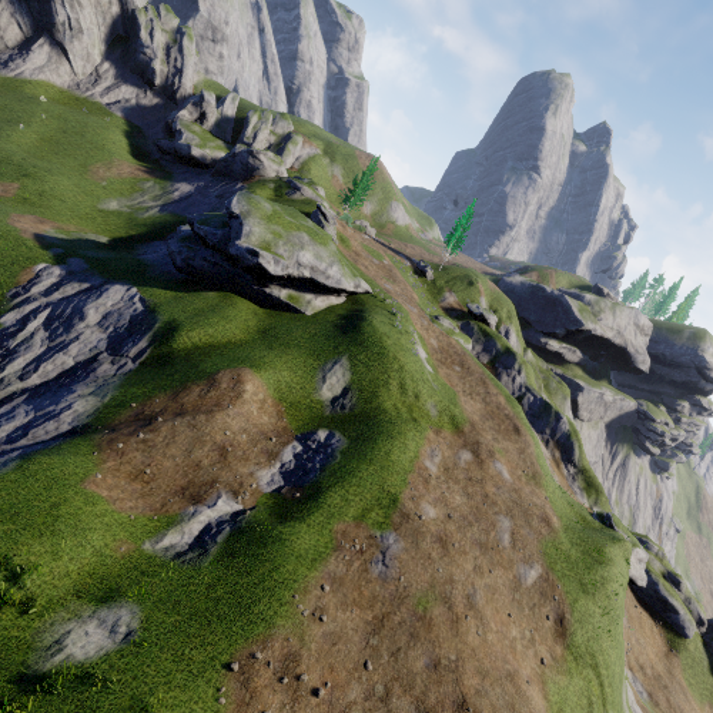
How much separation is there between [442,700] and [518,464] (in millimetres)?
17970

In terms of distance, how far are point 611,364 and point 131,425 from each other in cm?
7296

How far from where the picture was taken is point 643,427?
237 ft

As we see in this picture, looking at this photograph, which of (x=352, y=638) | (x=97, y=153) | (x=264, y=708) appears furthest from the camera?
(x=97, y=153)

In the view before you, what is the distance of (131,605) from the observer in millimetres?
16368

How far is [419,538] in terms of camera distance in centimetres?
2178

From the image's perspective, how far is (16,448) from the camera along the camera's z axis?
22.8m

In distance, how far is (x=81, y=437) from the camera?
2336cm

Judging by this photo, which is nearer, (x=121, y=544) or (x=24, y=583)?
(x=24, y=583)

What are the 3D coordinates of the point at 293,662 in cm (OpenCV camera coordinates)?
(-202, 1012, 1570)

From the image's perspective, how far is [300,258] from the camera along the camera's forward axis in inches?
1410

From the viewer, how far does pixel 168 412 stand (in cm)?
2562

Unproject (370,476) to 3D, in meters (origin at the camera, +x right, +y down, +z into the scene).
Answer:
(0.81, 6.19, 23.84)

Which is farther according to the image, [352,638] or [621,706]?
[621,706]

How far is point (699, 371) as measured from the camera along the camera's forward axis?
70685 mm

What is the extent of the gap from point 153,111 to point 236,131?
11232 millimetres

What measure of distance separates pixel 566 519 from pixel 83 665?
25825 mm

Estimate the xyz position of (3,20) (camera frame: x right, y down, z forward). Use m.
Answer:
(-44.68, -43.07, 61.48)

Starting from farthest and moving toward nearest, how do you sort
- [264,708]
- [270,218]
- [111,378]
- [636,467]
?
1. [636,467]
2. [270,218]
3. [111,378]
4. [264,708]

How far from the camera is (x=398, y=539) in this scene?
21.3 m

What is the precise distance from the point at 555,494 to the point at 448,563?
13609 millimetres

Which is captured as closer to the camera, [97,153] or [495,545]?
[495,545]

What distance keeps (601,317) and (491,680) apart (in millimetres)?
60935
